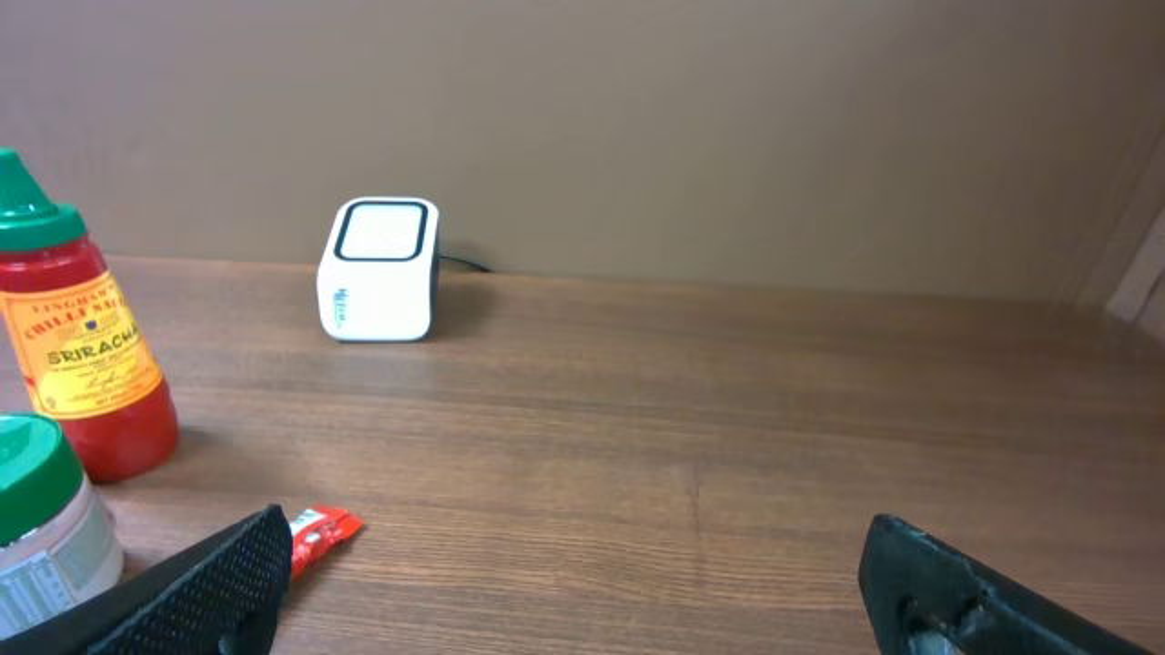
Q1. For which would a laser rangefinder at the camera measure a shorter light flight time: the white scanner or the thin red packet located at (324, 524)?
A1. The thin red packet.

Q2. Reading the scene right to left like a line of text, which comes first, the white scanner or the red sauce bottle located at (95, 381)?
A2. The white scanner.

Q3. A point further along the ray from the red sauce bottle located at (95, 381) past the white scanner lies on which side of the white scanner, right or left?
A3. Right.

Q4. In a Cartesian frame with y pointing up over the image, would subtracting the y of the thin red packet located at (324, 524) from the y of the white scanner give a positive or negative number?
A4. Positive.

Q5. With a gradient filter shading the upper part of the frame, which of the red sauce bottle located at (95, 381) or the white scanner receives heavier shading?
A5. The white scanner.

Q6. If the picture loses rows of pixels from its top, does the red sauce bottle located at (95, 381) outlast the thin red packet located at (324, 524)?
A6. No.

